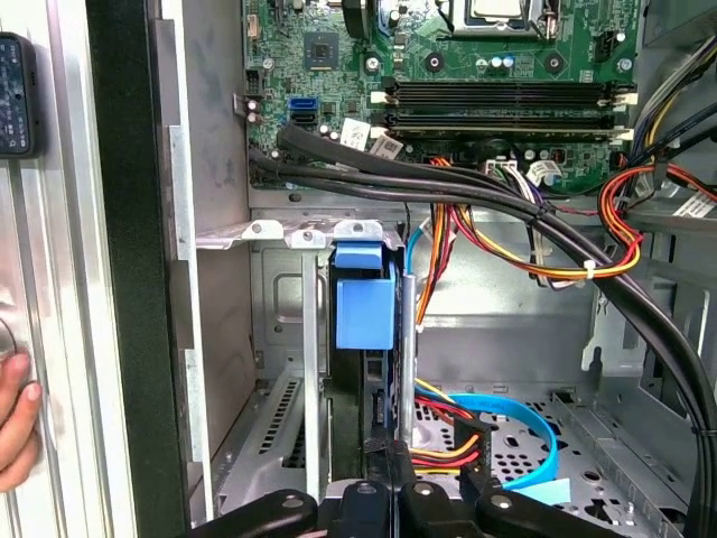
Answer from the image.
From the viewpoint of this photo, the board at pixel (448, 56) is 27.5 centimetres away.
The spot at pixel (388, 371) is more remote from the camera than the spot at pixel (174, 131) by 3.0 centimetres.
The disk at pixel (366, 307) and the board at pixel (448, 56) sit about 19.4 centimetres from each other.
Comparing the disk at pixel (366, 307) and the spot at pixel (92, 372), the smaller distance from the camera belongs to the disk at pixel (366, 307).
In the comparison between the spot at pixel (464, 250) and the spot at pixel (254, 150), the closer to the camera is the spot at pixel (254, 150).
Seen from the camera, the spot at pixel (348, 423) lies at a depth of 17.5 centimetres.
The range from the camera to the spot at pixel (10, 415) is 33.2 centimetres.
